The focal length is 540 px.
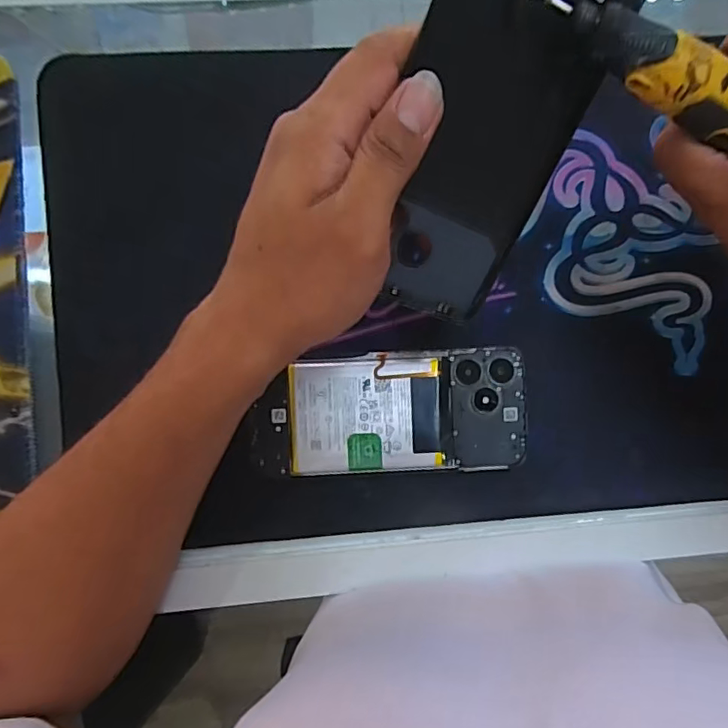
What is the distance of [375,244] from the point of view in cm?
21.6

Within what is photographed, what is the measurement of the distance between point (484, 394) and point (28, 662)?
253mm

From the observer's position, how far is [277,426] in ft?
1.083

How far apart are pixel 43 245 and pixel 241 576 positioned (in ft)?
0.752

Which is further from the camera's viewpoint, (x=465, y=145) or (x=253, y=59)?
(x=253, y=59)

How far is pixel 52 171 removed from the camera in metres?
0.370

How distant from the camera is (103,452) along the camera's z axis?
261 mm

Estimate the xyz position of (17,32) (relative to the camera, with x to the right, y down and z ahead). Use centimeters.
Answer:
(-29.2, -28.6, 57.2)

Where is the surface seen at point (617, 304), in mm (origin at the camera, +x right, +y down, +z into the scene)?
(161, -37, 318)

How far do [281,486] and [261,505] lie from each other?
0.051 feet

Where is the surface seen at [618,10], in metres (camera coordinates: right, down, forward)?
(0.097, -0.131, 0.199)

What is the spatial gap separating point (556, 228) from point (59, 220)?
0.298 m

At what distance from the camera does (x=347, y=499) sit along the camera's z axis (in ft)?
1.069

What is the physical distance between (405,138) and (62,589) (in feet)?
0.802

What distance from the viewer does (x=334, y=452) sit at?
322mm

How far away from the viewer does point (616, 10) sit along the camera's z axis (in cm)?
20.0

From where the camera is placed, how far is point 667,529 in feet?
0.994

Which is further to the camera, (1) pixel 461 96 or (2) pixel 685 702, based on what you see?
(1) pixel 461 96

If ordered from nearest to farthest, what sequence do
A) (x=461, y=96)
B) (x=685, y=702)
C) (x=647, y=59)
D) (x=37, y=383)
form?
1. (x=685, y=702)
2. (x=647, y=59)
3. (x=461, y=96)
4. (x=37, y=383)

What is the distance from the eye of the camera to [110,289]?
1.206 ft

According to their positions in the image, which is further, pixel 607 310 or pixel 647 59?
pixel 607 310

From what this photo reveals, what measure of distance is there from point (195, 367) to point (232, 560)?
153mm

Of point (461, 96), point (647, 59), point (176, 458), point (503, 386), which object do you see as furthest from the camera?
point (503, 386)
